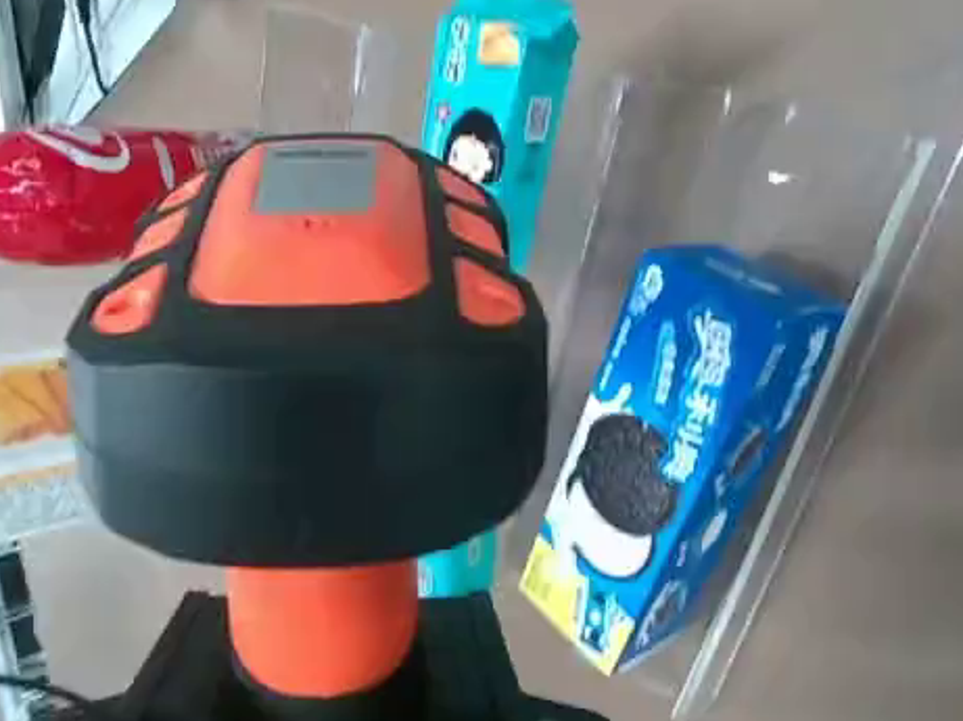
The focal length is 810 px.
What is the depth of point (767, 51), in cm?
33.8
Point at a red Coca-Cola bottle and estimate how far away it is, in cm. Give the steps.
Position in the image: (47, 197)
Endpoints: (15, 132), (15, 260)
Span in pixels = 260 - 132 = 128 px
True span ≈ 4.5 cm
Distance from the camera = focal length * true span / span in pixels = 810 * 4.5 / 128 = 28.5 cm
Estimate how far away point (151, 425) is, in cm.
8.1
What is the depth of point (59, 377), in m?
0.36
